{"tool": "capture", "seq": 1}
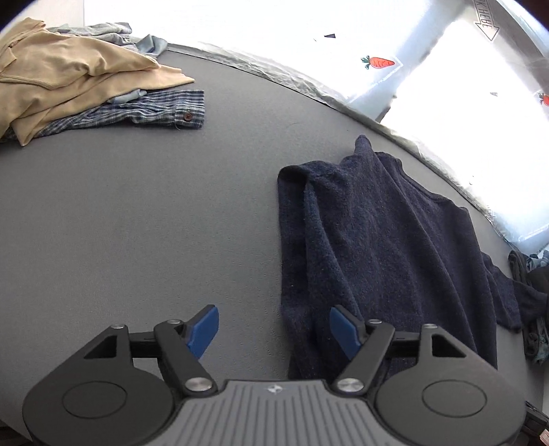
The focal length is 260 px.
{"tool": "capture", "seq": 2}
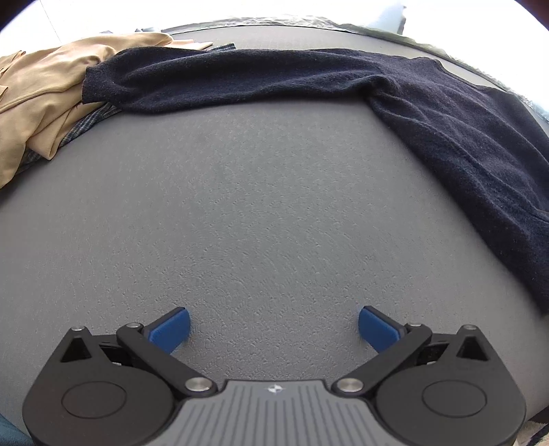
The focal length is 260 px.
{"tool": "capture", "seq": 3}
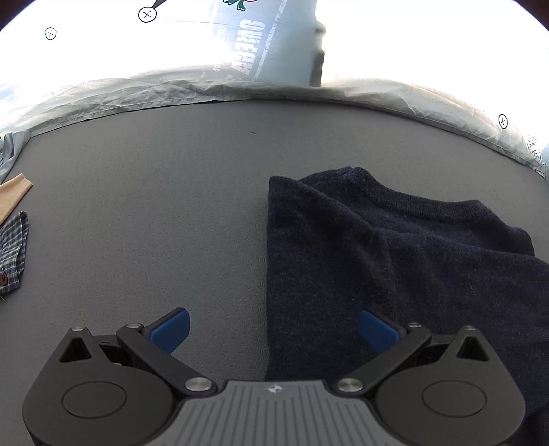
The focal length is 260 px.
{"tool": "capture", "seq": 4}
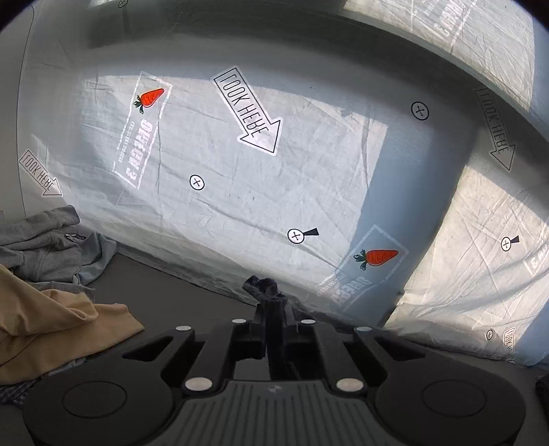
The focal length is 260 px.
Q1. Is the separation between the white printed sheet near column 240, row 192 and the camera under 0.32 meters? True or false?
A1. False.

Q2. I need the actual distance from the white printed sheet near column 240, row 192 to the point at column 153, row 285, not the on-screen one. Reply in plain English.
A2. Just about 0.238 meters.

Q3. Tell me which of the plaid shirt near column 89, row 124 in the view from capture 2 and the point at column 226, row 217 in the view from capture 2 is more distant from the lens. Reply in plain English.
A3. Farther: the plaid shirt near column 89, row 124 in the view from capture 2

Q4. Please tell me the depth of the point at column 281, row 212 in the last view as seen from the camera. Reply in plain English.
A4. Around 0.407 meters.

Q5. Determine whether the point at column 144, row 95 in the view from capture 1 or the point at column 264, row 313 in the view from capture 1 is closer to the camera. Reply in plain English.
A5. The point at column 264, row 313 in the view from capture 1 is closer.

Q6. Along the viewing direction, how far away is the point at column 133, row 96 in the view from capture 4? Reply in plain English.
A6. About 0.345 meters.

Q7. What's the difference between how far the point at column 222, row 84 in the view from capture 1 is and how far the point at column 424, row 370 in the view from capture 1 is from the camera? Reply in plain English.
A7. By about 0.372 meters.

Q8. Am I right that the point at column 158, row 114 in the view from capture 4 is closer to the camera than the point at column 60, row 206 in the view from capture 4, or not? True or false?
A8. True.

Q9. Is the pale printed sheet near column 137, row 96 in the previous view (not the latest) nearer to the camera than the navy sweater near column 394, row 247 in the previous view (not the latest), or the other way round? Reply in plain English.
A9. The navy sweater.

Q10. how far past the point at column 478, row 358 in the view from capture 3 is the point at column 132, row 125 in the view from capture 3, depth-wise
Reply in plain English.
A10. I'd say 0.221 meters.

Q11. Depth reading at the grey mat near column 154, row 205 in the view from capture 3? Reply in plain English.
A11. Roughly 0.218 meters.

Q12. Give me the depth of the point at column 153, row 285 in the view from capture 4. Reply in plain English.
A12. Approximately 0.440 meters.

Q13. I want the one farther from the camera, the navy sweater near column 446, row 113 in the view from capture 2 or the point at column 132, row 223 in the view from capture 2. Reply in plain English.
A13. That's the navy sweater near column 446, row 113 in the view from capture 2.

